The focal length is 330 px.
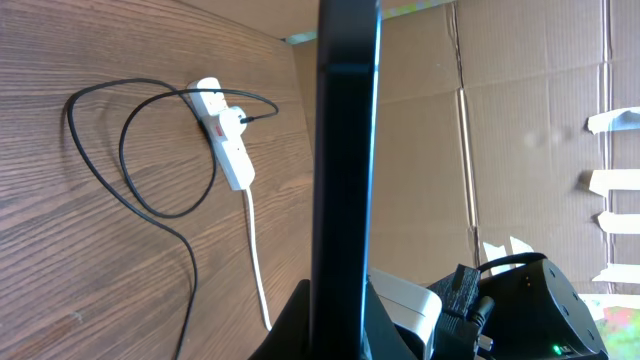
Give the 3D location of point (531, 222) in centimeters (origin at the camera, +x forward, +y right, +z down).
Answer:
(85.5, 55.9, 11.1)

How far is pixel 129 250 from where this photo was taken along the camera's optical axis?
15.97 inches

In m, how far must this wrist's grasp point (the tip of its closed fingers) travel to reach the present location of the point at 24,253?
0.353

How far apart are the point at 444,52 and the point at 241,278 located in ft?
2.396

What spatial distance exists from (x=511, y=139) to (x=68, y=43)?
2.970ft

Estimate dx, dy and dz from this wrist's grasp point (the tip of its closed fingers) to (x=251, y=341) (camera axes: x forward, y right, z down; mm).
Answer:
(520, -131, 272)

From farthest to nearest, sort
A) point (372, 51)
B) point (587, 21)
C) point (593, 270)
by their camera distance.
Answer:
point (593, 270)
point (587, 21)
point (372, 51)

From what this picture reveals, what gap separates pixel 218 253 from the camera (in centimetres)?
55.9

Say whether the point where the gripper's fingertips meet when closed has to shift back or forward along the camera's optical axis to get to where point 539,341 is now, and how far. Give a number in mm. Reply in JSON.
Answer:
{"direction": "forward", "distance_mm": 98}

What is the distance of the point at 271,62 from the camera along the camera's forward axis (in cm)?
82.2

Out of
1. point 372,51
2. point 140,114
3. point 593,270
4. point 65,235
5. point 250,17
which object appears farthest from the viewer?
point 593,270

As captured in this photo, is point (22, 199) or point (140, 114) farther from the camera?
point (140, 114)

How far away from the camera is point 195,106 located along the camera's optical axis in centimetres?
53.5

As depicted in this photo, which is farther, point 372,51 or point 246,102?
point 246,102

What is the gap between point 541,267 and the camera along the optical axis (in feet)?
0.672

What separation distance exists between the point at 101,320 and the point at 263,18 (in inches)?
24.67

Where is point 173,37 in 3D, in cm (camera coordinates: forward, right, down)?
(51.8, -23.6, -23.0)

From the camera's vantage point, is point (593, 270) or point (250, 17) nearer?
point (250, 17)

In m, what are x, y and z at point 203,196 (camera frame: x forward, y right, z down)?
(0.540, -0.195, 0.026)

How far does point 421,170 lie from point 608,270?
52.9 cm

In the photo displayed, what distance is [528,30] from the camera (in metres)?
0.772

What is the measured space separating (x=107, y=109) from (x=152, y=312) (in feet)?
0.876

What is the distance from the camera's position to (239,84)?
0.676 meters

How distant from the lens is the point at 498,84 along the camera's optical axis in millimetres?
813

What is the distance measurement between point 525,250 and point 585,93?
0.418 metres

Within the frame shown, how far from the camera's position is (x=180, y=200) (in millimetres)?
493

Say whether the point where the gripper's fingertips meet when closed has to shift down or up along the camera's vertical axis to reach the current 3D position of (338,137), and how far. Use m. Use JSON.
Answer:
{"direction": "up", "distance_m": 0.041}
